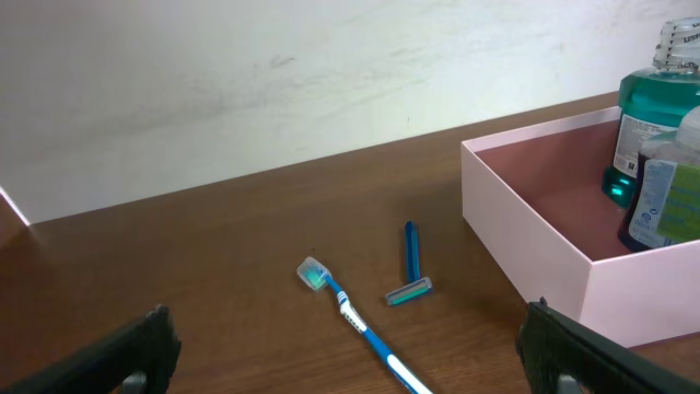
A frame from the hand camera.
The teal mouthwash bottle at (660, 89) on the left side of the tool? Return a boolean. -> false
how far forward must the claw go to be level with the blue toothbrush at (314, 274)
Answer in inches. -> around 8.4 in
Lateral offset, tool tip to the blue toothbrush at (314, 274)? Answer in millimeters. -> left 36 mm
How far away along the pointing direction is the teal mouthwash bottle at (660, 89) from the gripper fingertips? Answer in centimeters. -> around 23.2 cm
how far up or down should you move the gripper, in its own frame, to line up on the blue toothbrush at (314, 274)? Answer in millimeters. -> down 152 mm
